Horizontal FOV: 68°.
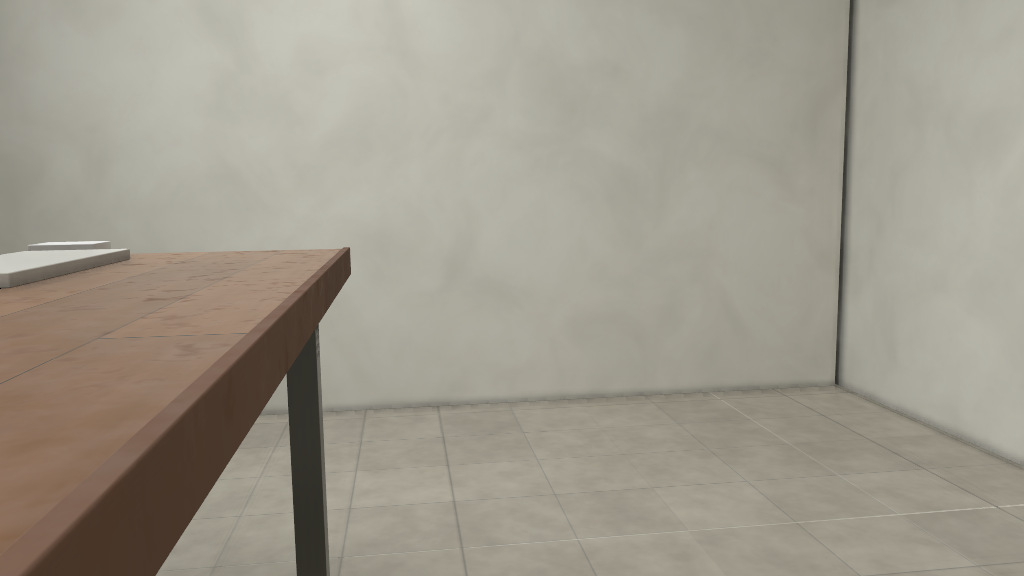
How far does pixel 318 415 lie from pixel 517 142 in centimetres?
187.9

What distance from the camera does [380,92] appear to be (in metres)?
3.054

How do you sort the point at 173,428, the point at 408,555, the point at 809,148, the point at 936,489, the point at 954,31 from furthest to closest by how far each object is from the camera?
the point at 809,148 → the point at 954,31 → the point at 936,489 → the point at 408,555 → the point at 173,428

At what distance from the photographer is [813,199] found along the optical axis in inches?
132.49

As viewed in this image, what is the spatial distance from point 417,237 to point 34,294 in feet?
7.385

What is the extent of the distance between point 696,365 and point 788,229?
72.1 centimetres

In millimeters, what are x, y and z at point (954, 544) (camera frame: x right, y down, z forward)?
(1112, 645, 1925)

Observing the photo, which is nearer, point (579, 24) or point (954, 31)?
point (954, 31)

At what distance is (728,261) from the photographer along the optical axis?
3345 millimetres

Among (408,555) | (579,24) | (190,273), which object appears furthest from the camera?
(579,24)

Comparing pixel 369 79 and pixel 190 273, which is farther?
pixel 369 79

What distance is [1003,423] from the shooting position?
2.531 m

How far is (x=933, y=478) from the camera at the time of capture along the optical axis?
2.363 metres

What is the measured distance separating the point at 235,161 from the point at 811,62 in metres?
2.434

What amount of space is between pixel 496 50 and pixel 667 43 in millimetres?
719

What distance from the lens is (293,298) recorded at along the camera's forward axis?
82.0cm

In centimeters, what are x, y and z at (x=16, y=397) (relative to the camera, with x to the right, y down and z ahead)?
(-28.3, 6.3, 43.8)

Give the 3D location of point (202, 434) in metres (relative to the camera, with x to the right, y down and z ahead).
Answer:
(-0.171, 0.081, 0.422)

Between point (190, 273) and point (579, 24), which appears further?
point (579, 24)

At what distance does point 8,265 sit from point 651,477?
1.860m

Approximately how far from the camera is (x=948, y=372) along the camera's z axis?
2781 millimetres

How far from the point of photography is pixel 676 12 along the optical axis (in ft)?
10.437

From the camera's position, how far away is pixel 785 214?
3355mm
